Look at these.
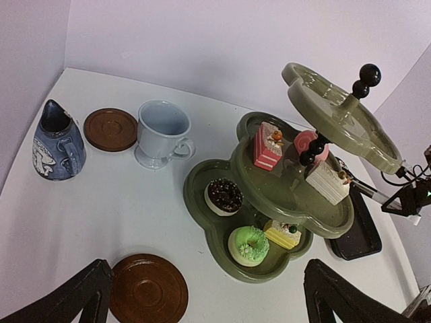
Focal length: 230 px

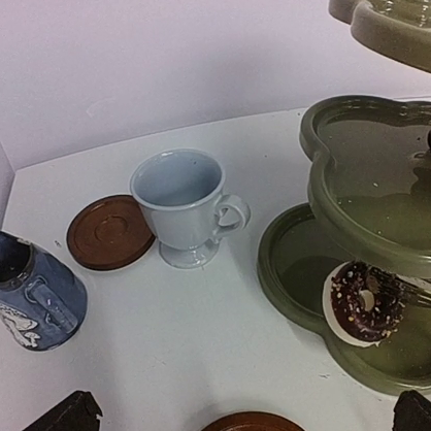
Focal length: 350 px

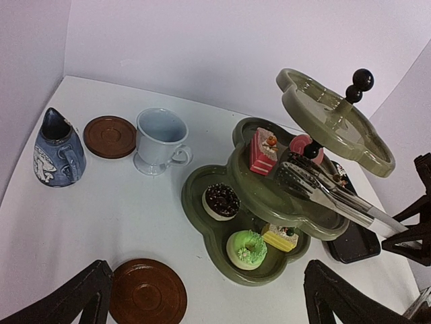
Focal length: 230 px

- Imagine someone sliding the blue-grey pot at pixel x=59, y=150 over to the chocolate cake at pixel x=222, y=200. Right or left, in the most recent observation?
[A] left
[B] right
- [B] right
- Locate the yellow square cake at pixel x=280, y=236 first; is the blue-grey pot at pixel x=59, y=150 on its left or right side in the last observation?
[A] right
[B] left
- [B] left
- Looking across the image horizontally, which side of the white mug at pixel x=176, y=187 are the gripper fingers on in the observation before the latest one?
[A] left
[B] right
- [B] right
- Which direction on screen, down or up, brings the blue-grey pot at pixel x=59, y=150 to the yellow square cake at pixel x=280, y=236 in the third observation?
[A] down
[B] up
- [A] down
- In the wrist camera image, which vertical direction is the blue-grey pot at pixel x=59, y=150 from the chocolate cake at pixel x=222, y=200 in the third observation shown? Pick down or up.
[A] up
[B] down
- [A] up
